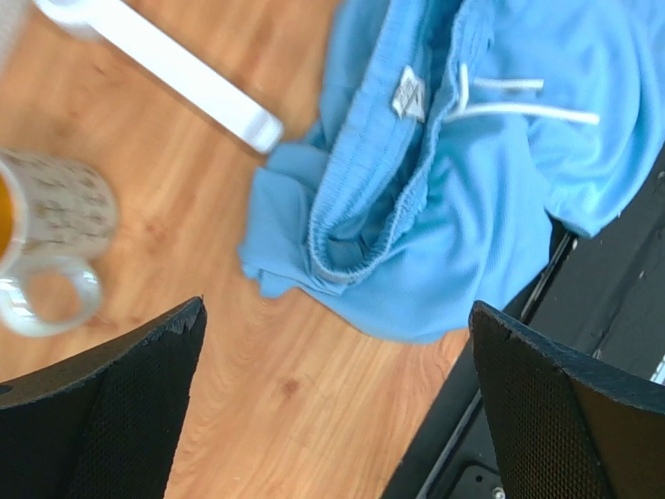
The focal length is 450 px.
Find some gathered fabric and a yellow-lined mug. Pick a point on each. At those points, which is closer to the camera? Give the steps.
Gathered fabric: pixel (488, 132), depth ~ 32.0 cm
Yellow-lined mug: pixel (14, 195), depth ~ 24.9 cm
Compare the depths: 24.9 < 32.0
Answer: yellow-lined mug
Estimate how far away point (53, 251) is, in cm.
28.8
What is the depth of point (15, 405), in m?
0.06
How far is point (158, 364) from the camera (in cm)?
11.0
